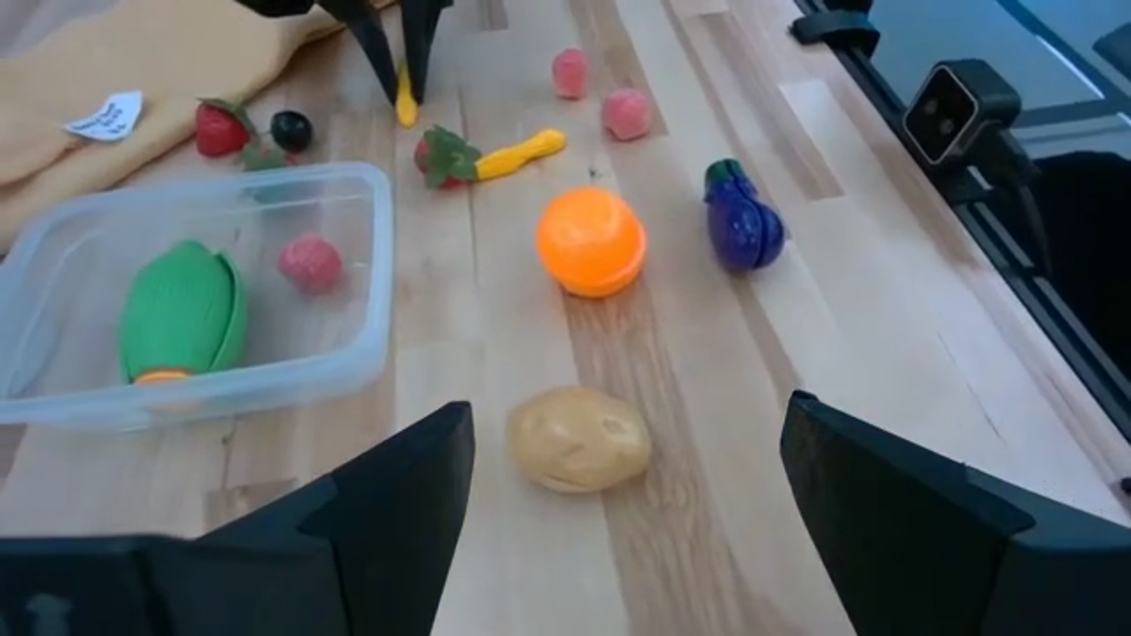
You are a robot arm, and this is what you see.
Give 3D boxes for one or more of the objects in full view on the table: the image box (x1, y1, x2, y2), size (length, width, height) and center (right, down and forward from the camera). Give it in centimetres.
1. orange toy fruit: [537, 187, 647, 299], [4.9, 4.4, 4.5], [1.2, -3.0, 28.9] cm
2. purple toy eggplant: [703, 159, 785, 270], [6.7, 3.0, 3.4], [8.8, -5.1, 30.7] cm

